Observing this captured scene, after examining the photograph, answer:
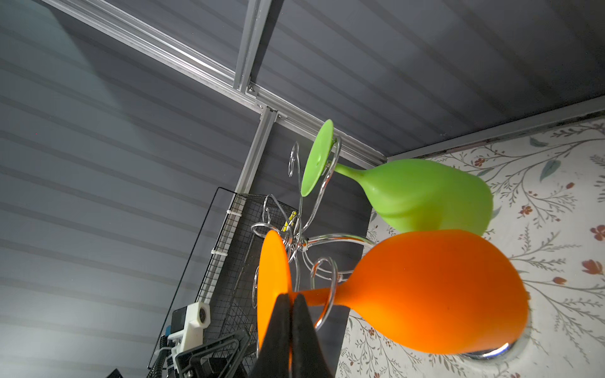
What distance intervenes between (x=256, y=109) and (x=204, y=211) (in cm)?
28.0

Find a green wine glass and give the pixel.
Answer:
(418, 196)

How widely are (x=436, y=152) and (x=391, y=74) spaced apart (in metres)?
0.227

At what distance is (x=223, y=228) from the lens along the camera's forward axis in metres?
0.497

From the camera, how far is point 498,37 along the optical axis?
277mm

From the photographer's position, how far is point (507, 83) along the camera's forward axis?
13.02 inches

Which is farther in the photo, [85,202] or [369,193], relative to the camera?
[85,202]

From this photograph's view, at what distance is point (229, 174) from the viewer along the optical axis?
21.05 inches

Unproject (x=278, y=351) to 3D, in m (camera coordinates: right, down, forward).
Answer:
(-0.004, 0.046, 0.062)

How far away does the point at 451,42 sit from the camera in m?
0.300

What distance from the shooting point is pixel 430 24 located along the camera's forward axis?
28.9 centimetres

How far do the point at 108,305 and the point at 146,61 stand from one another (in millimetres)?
502

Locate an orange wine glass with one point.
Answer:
(425, 294)

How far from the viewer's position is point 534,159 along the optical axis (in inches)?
12.85

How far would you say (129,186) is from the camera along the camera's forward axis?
459 mm

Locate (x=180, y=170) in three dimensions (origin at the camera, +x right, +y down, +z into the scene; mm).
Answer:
(-259, -30, 496)

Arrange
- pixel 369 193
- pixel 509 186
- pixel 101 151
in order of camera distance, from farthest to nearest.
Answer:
pixel 101 151, pixel 509 186, pixel 369 193

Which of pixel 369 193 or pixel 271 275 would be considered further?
pixel 369 193

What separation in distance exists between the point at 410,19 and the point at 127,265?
2.120ft
